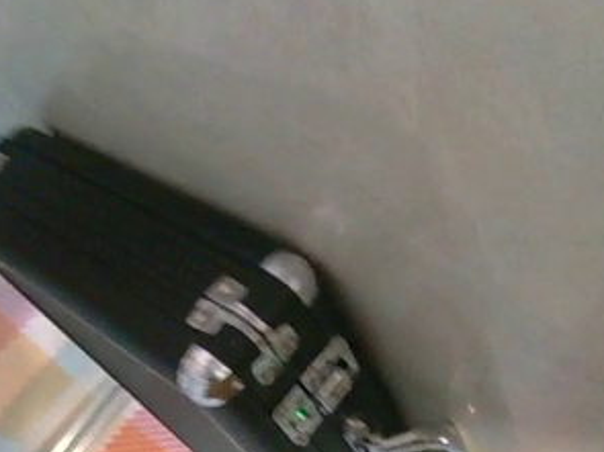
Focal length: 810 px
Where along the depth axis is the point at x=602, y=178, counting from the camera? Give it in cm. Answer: ~15.4 cm
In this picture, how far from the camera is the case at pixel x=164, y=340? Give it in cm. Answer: ~28.0 cm
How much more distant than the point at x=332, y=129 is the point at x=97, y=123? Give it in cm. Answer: ~13.1 cm
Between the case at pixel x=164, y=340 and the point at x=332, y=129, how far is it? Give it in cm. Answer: ~11.0 cm
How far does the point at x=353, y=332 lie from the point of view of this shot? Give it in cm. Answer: ~32.5 cm
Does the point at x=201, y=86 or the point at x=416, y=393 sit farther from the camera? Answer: The point at x=416, y=393
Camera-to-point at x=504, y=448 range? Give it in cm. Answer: ~31.9 cm
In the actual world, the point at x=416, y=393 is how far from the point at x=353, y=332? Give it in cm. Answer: ~4.3 cm
